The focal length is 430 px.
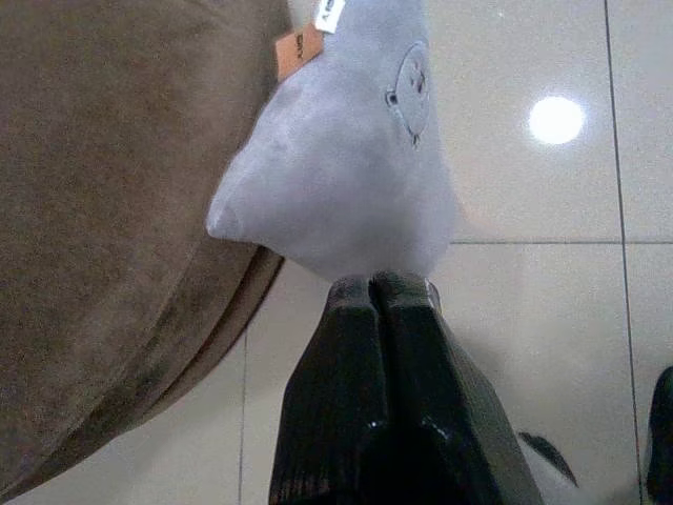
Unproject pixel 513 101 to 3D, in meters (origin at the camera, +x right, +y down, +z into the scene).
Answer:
(0.263, -0.228, 0.646)

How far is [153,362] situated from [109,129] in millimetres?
210

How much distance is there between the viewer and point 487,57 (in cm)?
65.7

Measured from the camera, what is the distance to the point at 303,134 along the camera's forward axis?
29.9cm

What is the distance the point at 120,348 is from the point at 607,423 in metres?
0.625

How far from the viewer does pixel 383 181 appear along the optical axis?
360 mm

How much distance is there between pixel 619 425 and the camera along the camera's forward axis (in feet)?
1.938

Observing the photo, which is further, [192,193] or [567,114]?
[567,114]

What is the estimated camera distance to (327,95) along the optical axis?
300mm

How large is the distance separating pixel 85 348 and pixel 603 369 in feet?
2.092

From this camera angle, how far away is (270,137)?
11.94 inches

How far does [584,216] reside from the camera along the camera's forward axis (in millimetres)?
621

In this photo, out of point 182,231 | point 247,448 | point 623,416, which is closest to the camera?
point 182,231

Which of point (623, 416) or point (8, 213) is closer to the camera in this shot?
point (8, 213)

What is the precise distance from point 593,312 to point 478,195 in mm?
233

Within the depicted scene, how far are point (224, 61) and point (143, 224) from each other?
0.478 feet

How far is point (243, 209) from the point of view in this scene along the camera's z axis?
304mm

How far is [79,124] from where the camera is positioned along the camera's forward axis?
0.323 m

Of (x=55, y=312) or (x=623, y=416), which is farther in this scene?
(x=623, y=416)

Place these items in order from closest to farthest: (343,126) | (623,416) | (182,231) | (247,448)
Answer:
1. (343,126)
2. (182,231)
3. (623,416)
4. (247,448)

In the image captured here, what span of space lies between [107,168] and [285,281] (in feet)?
1.277

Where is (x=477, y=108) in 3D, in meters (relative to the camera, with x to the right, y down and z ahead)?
(0.210, -0.219, 0.652)

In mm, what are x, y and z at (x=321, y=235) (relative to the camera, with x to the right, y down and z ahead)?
(-16, -14, 363)
